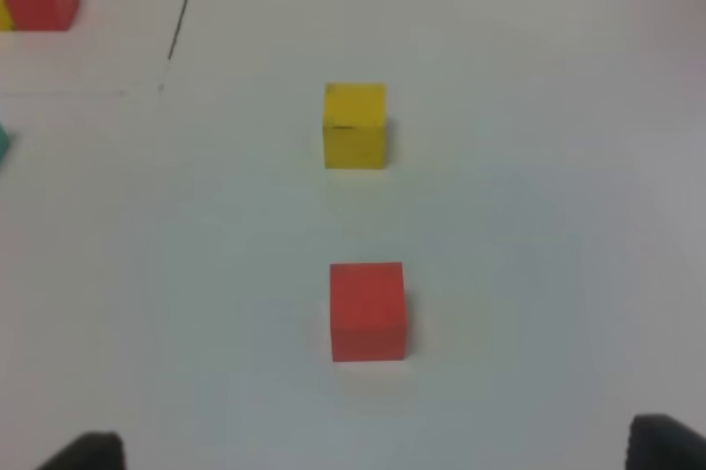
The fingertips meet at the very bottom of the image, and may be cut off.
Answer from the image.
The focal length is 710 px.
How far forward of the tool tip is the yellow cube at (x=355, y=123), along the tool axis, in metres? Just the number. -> 0.352
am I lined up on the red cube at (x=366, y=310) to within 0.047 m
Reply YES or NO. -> NO
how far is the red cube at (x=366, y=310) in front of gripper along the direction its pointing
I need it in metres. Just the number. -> 0.233
